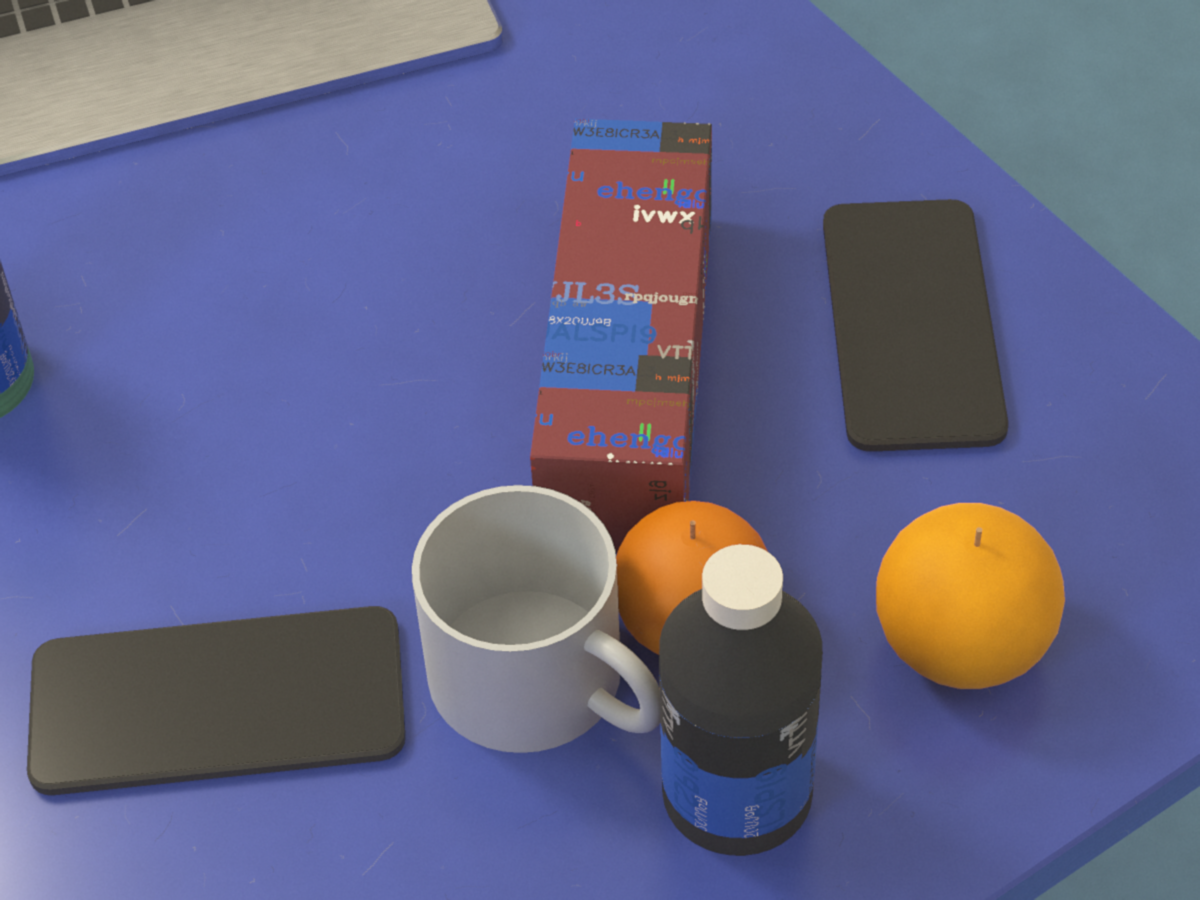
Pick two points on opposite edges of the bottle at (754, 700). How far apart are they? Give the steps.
Actual size ≈ 6.2 cm
Edge pixels: (660, 700), (819, 700)
Size in pixels = 819 - 660 = 159 px
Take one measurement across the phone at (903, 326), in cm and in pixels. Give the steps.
Actual size ≈ 7.6 cm
Edge pixels: (835, 334), (990, 316)
Size in pixels = √((990 - 835)² + (334 - 316)²) = 156 px
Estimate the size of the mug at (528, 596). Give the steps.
Actual size ≈ 11.3 cm
Edge pixels: (509, 486), (554, 747)
Size in pixels = √((554 - 509)² + (747 - 486)²) = 265 px
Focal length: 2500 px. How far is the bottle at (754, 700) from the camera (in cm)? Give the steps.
Depth = focal length × actual size / size in pixels = 2500 × 6.2 / 159 = 97.5 cm
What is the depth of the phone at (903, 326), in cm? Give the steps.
Depth = focal length × actual size / size in pixels = 2500 × 7.6 / 156 = 121.8 cm
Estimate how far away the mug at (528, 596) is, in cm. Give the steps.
Depth = focal length × actual size / size in pixels = 2500 × 11.3 / 265 = 106.6 cm
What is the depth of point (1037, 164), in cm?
217.8
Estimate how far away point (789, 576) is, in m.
1.124
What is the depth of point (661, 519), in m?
1.070
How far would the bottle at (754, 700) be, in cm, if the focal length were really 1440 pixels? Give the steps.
Depth = focal length × actual size / size in pixels = 1440 × 6.2 / 159 = 56.2 cm
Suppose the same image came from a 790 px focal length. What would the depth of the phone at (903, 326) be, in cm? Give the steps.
Depth = focal length × actual size / size in pixels = 790 × 7.6 / 156 = 38.5 cm
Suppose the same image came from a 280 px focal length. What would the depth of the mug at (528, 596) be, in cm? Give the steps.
Depth = focal length × actual size / size in pixels = 280 × 11.3 / 265 = 11.9 cm
